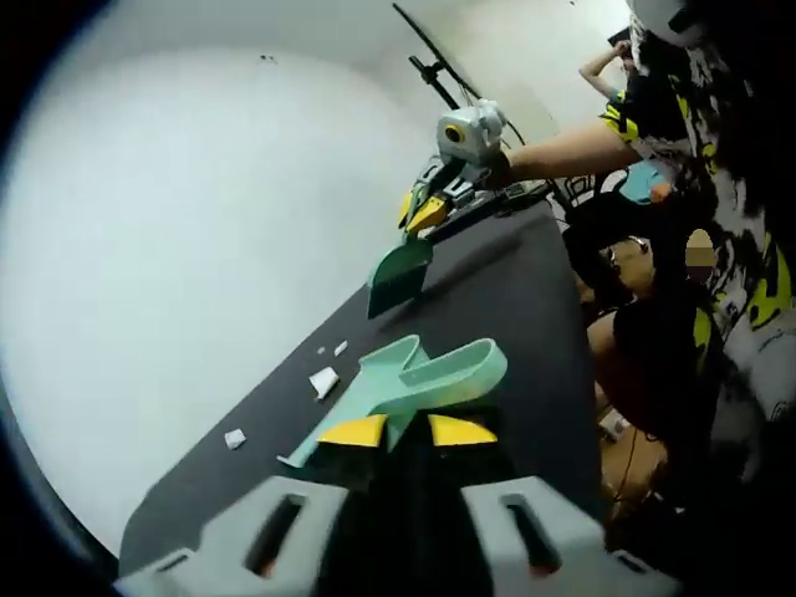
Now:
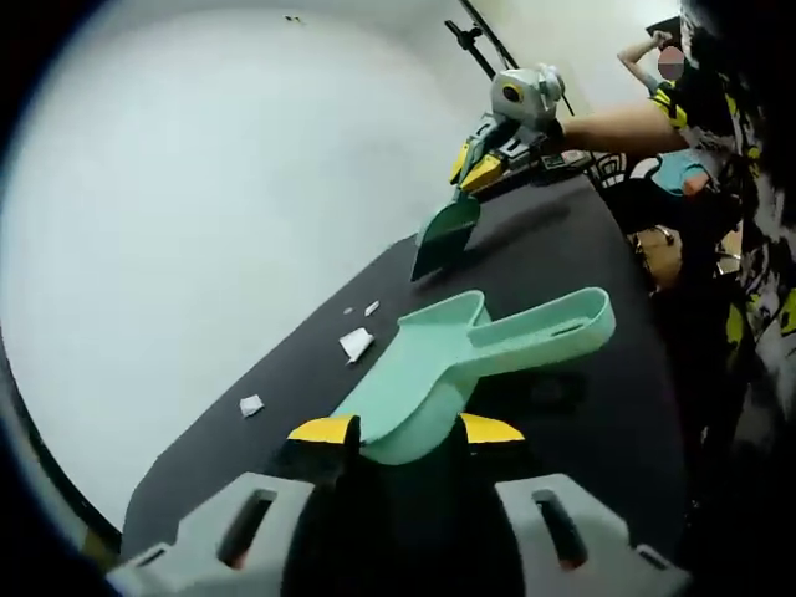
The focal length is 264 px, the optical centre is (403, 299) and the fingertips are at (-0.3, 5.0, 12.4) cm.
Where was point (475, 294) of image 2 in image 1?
[413, 338]
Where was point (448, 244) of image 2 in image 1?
[406, 282]
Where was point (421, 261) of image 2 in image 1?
[374, 302]
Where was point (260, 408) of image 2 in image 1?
[243, 441]
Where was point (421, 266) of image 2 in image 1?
[375, 307]
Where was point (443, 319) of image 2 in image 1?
[390, 361]
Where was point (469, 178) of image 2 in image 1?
[414, 221]
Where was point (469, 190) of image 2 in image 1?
[417, 232]
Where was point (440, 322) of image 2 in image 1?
[389, 364]
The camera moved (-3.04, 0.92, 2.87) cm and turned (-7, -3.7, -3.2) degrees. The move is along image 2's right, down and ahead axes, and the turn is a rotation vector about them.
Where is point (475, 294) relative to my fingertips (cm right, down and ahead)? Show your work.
In image 1: (413, 338)
Lens distortion: small
Without the rotation = (413, 338) rotated by (7, 3.7, 3.2) degrees = (429, 307)
Disparity in x = 429 - 475 = -46 px
Pixels from centre = 429 - 403 = 26 px
Depth = (focal length * move right - pixels from centre * move ahead) / disparity = (264 * (-3.04) - 26 * 2.87) / (-46) = (-802.56 - 74.62) / (-46) = -877.18 / (-46) = 19.1 cm
Right of the camera = (x - centre x) * depth / focal length = (475 - 403) * 19.1 / 264 = 5.2 cm
Down from the camera = (y - centre y) * depth / focal length = (294 - 299) * 19.1 / 264 = -0.4 cm
From the fingertips = (right, down, depth) - fingertips = (5.2, -0.4, 19.1) - (-0.3, 5.0, 12.4) = (5.5, -5.4, 6.7) cm
If I closed now, would that point be between the fingertips? no
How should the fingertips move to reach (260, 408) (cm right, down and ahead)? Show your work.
In image 1: (243, 441)
Lens distortion: too large to triangulate
Estimated depth ≈ 28.7 cm
Right of the camera ≈ -18.7 cm
Down from the camera ≈ 14.2 cm
From the fingertips = (right, down, depth) - fingertips = (-18.7, 14.2, 28.7) - (-0.3, 5.0, 12.4) = (-18.4, 9.2, 16.3) cm
If I closed now, would that point be between the fingertips? no
